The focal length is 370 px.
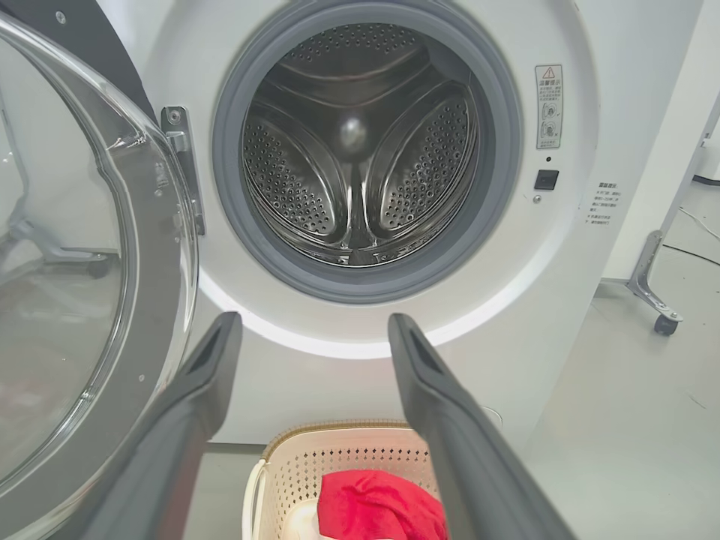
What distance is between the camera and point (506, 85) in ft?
1.172

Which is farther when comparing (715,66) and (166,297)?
(715,66)

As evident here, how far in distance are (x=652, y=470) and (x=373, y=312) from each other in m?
0.564

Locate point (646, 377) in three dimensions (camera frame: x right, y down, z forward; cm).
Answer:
(61.9, 23.5, 85.4)

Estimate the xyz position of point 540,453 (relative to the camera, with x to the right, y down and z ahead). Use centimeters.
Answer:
(30.0, 30.8, 64.8)

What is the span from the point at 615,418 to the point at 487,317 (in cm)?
48.0

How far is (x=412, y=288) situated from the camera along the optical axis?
0.459m

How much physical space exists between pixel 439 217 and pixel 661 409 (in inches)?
26.77

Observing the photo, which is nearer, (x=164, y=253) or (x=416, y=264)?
(x=164, y=253)

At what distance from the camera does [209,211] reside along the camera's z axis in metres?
0.402

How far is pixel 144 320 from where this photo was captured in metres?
0.286

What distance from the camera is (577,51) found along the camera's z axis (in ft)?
1.126

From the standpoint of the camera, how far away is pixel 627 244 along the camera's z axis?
1.064 meters

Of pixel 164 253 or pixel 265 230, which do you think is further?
pixel 265 230

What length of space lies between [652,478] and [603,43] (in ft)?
2.179

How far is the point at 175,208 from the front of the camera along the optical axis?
0.810 feet

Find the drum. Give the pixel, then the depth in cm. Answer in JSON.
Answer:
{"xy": [358, 164], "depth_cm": 43.0}

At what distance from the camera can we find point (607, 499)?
23.07 inches
